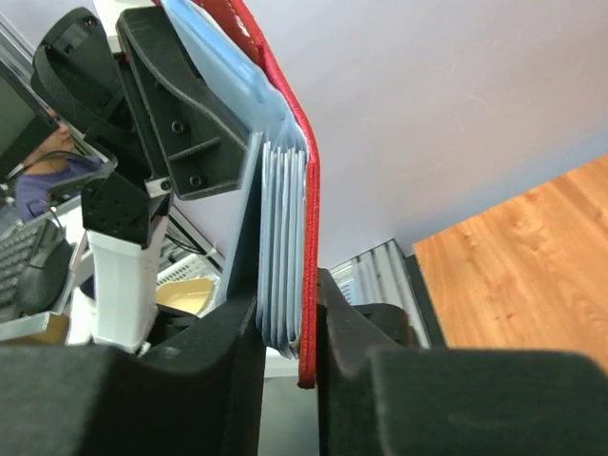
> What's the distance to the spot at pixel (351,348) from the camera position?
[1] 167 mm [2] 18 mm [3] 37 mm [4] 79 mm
4
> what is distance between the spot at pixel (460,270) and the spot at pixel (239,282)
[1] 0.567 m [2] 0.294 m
1
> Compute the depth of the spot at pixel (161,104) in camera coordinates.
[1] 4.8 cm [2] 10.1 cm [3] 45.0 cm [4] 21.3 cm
4
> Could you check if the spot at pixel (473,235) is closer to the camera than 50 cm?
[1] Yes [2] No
2
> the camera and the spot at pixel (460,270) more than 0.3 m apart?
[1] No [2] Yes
2
